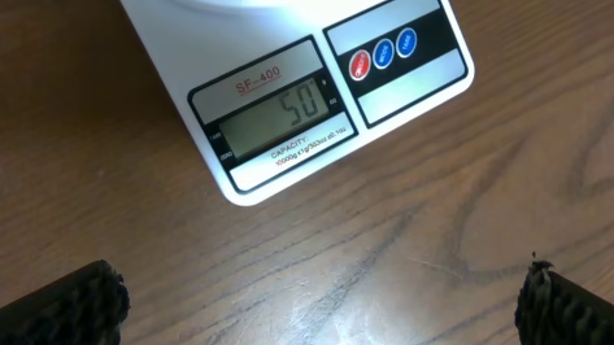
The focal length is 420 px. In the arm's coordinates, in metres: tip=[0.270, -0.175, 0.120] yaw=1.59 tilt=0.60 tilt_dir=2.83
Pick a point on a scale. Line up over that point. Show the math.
Scale: at (286, 53)
Where the gripper would land: (271, 234)
Offset right in the picture: about 0.003 m
Offset up in the picture: about 0.089 m
Picture right, in the arm's axes = (cos(yaw), sin(yaw)) = (cos(1.59), sin(1.59)) = (-0.019, 1.000)
Picture up, in the arm's axes = (-sin(yaw), cos(yaw)) = (-1.000, -0.019)
Move = offset right * picture right + offset up * picture up = 0.003 * (-0.019, 1.000) + 0.089 * (-1.000, -0.019) = (-0.089, 0.001) m
New position = tip + move = (0.270, -0.175) + (-0.089, 0.001) = (0.181, -0.174) m
Length of the move = sqrt((-0.089)^2 + 0.001^2) = 0.089 m
Lined up before the move (within 0.02 m)? 0.089 >= 0.02, so no
